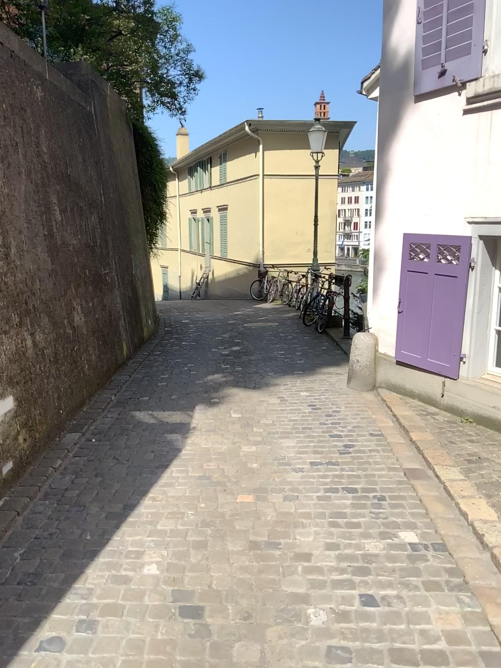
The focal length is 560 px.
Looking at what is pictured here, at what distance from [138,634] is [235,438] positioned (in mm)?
2209

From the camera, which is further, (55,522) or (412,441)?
(412,441)

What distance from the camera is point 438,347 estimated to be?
4613mm

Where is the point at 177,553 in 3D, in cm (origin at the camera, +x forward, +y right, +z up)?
(258, -34, -103)

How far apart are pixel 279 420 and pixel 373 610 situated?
251 centimetres

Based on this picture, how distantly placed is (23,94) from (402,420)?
3.97m

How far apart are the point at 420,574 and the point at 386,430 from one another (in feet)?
6.23

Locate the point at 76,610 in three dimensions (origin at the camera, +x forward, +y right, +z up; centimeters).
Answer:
(215, -68, -108)

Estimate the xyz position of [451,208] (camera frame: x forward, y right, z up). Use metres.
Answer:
(4.38, 1.58, 0.97)

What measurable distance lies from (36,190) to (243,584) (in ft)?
11.0

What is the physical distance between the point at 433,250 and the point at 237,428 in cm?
217

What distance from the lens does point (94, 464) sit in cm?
369

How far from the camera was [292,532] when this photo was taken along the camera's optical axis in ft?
9.10

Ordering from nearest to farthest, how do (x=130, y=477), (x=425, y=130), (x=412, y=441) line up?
(x=130, y=477) → (x=412, y=441) → (x=425, y=130)

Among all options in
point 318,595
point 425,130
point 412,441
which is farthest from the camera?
point 425,130

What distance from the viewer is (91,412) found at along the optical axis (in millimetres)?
4758

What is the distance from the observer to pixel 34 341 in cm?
381

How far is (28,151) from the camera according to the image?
14.1 ft

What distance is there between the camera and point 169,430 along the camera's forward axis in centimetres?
436

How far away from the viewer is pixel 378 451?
387 centimetres

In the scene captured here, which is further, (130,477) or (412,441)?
(412,441)

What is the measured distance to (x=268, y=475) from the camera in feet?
11.5
